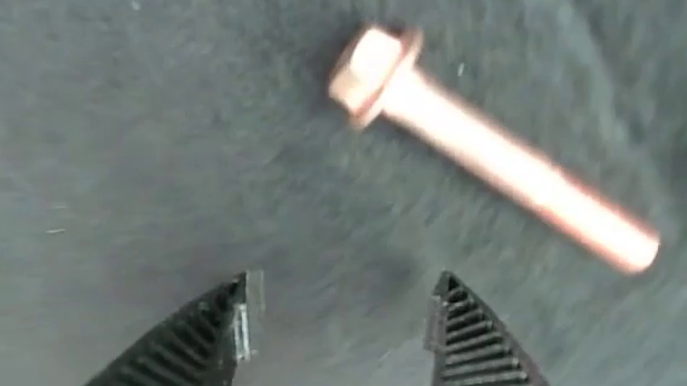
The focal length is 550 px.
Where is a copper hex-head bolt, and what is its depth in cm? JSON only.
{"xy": [377, 79], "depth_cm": 11.2}
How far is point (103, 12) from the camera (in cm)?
12.4
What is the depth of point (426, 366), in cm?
14.8
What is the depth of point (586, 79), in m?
0.104
